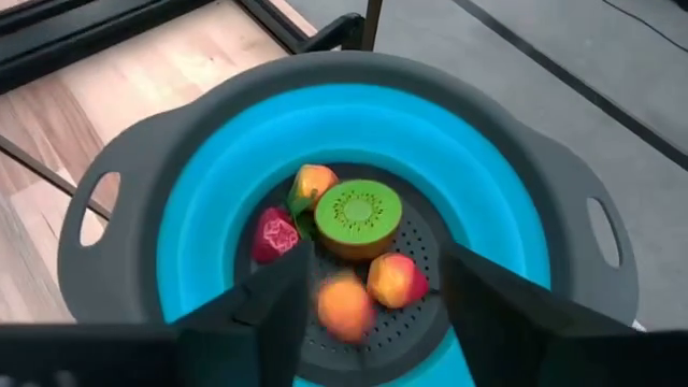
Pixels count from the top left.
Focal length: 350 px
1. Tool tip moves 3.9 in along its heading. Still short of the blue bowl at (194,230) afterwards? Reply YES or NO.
NO
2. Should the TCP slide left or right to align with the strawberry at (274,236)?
left
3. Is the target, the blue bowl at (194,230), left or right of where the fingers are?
left
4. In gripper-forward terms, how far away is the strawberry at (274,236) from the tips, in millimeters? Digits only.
82
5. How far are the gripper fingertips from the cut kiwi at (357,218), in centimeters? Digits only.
9.1
